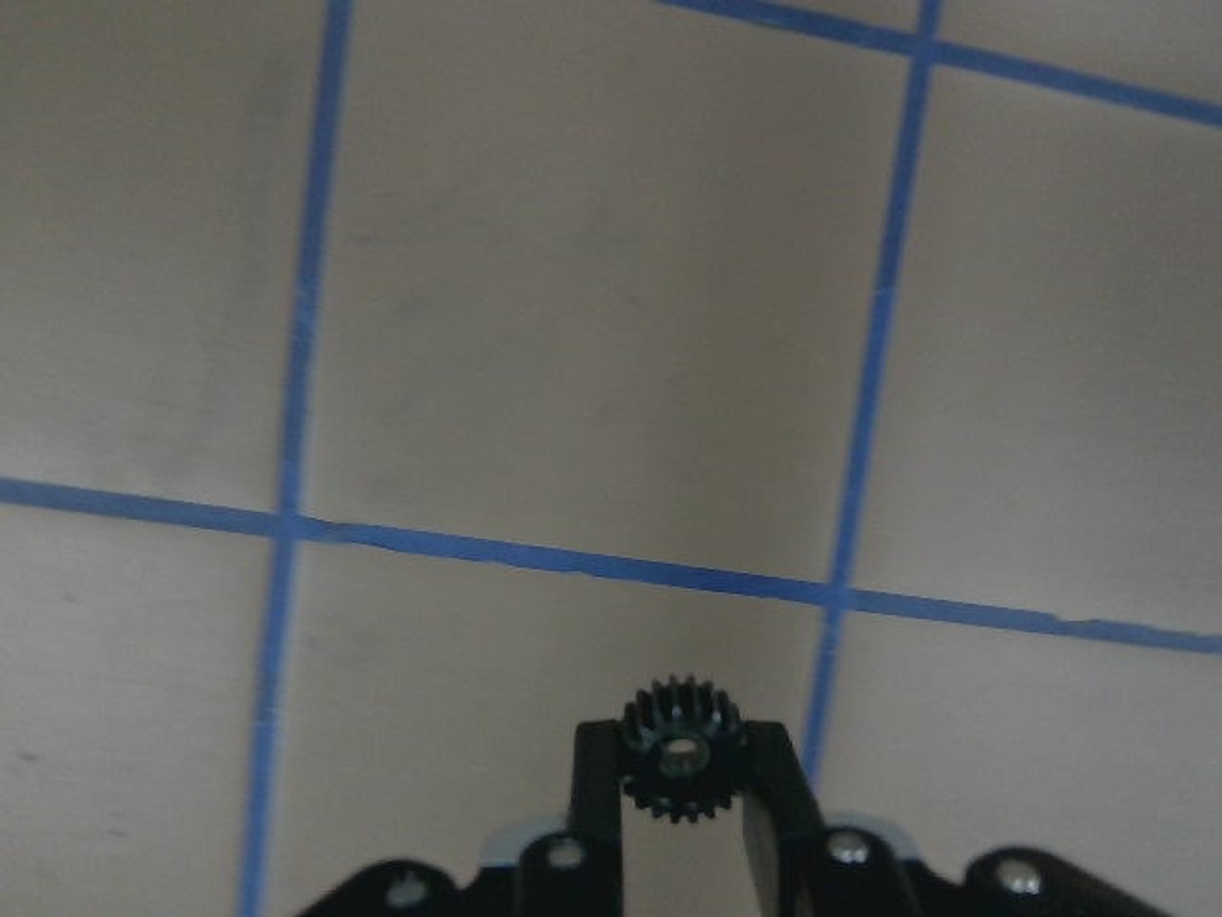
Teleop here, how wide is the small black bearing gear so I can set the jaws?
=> 0.021 m
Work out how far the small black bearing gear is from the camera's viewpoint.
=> 0.150 m
